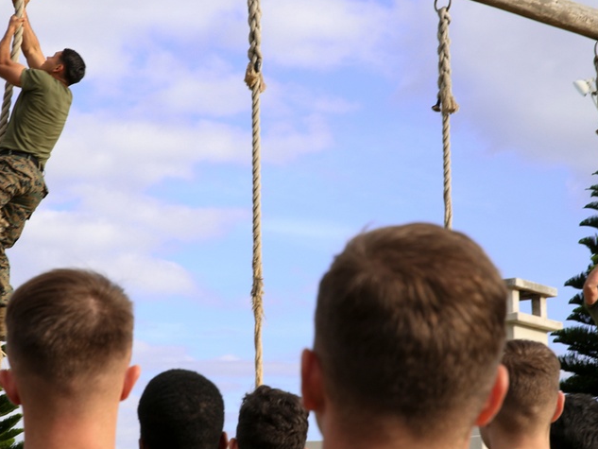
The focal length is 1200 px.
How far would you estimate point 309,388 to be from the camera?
155cm

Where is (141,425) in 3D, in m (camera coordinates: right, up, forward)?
(-0.42, -0.54, 3.19)

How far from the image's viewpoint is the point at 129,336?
241 cm

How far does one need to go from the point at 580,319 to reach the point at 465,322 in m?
26.6

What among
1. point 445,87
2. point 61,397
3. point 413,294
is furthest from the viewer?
point 445,87

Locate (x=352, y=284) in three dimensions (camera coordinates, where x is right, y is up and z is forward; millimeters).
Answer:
(66, -74, 1485)

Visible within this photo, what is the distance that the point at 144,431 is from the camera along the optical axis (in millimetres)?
3174

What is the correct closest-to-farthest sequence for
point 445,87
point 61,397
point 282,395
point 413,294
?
point 413,294 < point 61,397 < point 282,395 < point 445,87

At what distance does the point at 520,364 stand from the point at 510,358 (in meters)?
0.06

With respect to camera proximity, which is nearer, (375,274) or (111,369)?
(375,274)

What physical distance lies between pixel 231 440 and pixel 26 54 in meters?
2.72

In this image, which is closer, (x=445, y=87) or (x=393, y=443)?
(x=393, y=443)

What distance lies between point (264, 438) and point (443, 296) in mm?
2199

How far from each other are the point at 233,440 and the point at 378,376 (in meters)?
2.37

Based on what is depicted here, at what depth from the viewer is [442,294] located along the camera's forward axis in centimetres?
148

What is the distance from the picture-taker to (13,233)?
593 cm

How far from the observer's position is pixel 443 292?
4.86ft

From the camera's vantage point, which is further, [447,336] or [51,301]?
[51,301]

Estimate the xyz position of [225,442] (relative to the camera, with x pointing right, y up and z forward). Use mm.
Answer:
(-203, -601, 3301)

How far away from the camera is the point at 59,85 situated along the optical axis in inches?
230

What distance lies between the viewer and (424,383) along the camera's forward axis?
148cm

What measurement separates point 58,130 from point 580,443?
3131 millimetres

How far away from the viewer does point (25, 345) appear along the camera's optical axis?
2.29 m
